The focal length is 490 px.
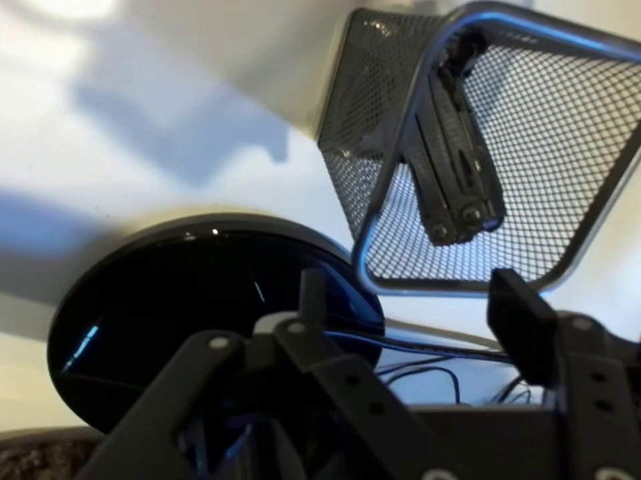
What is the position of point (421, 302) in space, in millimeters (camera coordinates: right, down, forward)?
(70, 43, 338)

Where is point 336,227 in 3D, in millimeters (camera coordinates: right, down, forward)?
(9, -8, 287)

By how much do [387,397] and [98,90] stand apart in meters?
0.189

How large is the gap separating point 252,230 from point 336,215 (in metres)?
0.053

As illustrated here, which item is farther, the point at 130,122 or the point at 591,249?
the point at 591,249

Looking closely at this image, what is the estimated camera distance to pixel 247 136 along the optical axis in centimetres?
24.2

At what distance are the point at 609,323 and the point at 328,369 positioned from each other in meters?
0.405

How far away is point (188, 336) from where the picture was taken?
28.6cm

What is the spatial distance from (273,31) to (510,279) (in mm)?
149

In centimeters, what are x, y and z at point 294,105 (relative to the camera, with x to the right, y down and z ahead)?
(-1.3, -6.6, 24.1)

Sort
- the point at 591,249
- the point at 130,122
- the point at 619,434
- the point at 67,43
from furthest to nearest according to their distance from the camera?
the point at 591,249 > the point at 130,122 > the point at 67,43 > the point at 619,434

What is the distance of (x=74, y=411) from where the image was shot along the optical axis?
0.300m

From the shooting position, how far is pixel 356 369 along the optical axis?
0.098 meters

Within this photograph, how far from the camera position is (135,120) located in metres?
0.224

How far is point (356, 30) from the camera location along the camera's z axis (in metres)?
0.215

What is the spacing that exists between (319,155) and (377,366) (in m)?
0.178

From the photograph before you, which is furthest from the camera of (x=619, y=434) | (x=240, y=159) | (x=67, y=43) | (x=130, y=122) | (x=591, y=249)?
(x=591, y=249)

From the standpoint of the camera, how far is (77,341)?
0.887 ft

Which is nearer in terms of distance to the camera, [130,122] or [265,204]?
[130,122]

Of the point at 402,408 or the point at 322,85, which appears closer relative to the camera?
the point at 402,408

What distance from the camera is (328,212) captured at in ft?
0.918

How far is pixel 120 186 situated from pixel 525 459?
21.3 cm

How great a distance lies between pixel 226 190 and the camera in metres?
0.255
